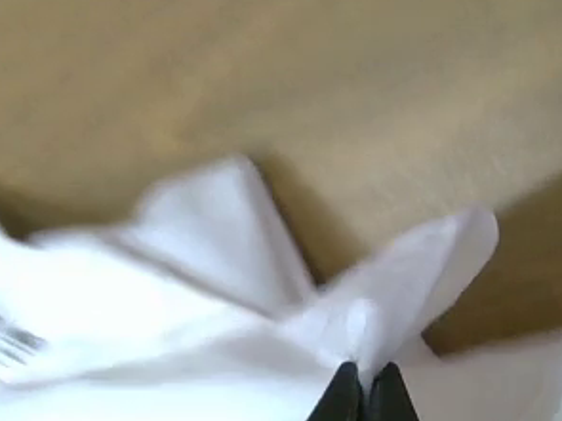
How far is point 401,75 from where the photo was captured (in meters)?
0.219

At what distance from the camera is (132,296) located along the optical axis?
238mm

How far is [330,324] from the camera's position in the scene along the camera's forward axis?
0.207 m

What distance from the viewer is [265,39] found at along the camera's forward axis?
0.793ft

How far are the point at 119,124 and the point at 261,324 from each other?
0.101 metres

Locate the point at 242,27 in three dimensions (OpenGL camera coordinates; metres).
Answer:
(-0.011, 0.057, -0.245)

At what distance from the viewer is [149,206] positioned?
0.798 ft

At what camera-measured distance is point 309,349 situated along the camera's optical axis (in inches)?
8.35

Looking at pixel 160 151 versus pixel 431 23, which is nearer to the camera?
pixel 431 23

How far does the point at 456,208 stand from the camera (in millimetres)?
215

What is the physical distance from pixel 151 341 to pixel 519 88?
13.5 cm

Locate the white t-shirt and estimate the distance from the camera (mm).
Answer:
(130, 372), 247 mm

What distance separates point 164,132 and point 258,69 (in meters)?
0.044

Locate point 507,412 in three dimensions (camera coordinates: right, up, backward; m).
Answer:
(0.061, -0.055, -0.194)

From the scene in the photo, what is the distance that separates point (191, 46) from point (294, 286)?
0.088 meters

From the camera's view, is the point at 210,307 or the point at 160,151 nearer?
the point at 210,307

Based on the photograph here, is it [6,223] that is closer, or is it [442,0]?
[442,0]

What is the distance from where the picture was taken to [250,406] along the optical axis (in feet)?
0.707
